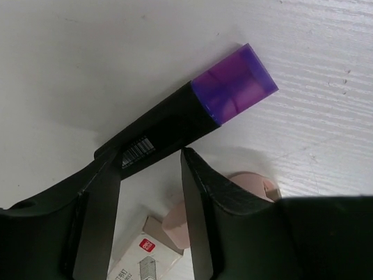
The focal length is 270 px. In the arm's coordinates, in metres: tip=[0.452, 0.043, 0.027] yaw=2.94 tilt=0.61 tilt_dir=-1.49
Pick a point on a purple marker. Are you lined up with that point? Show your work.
Purple marker: at (180, 122)
Where the gripper would land, going straight down: (150, 151)
Gap right in the picture ≈ 0.017 m
Gap up in the picture ≈ 0.019 m
Picture right, in the arm's axes = (cos(yaw), sin(yaw)) = (cos(2.94), sin(2.94)) = (-0.980, 0.200)
Picture up, in the arm's axes = (-sin(yaw), cos(yaw)) = (-0.200, -0.980)
Move = gap right · picture right + gap up · picture up = 0.017 · (-0.980, 0.200) + 0.019 · (-0.200, -0.980) = (-0.020, -0.015) m
Goal = tip + move = (0.452, 0.043) + (-0.020, -0.015) = (0.432, 0.028) m
Distance to move = √((-0.020)² + (-0.015)²) = 0.025 m
Lined up (within 0.02 m)? 0.025 ≥ 0.02, so no
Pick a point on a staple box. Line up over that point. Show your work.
Staple box: at (142, 265)
Where the gripper would land, going straight down: (150, 151)
Gap right in the picture ≈ -0.007 m
Gap up in the picture ≈ -0.081 m
Picture right, in the arm's axes = (cos(yaw), sin(yaw)) = (cos(2.94), sin(2.94)) = (-0.980, 0.200)
Picture up, in the arm's axes = (-sin(yaw), cos(yaw)) = (-0.200, -0.980)
Move = gap right · picture right + gap up · picture up = -0.007 · (-0.980, 0.200) + (-0.081) · (-0.200, -0.980) = (0.023, 0.078) m
Goal = tip + move = (0.452, 0.043) + (0.023, 0.078) = (0.475, 0.121) m
Distance to move = √(0.023² + 0.078²) = 0.081 m
Lined up before the move (within 0.02 m)? 0.081 ≥ 0.02, so no
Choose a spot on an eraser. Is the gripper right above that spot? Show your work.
Eraser: at (250, 184)
Where the gripper would land, going straight down: (150, 151)
Gap right in the picture ≈ 0.054 m
Gap up in the picture ≈ -0.015 m
Picture right, in the arm's axes = (cos(yaw), sin(yaw)) = (cos(2.94), sin(2.94)) = (-0.980, 0.200)
Picture up, in the arm's axes = (-sin(yaw), cos(yaw)) = (-0.200, -0.980)
Move = gap right · picture right + gap up · picture up = 0.054 · (-0.980, 0.200) + (-0.015) · (-0.200, -0.980) = (-0.050, 0.026) m
Goal = tip + move = (0.452, 0.043) + (-0.050, 0.026) = (0.402, 0.069) m
Distance to move = √((-0.050)² + 0.026²) = 0.056 m
Lined up (within 0.02 m)? 0.056 ≥ 0.02, so no
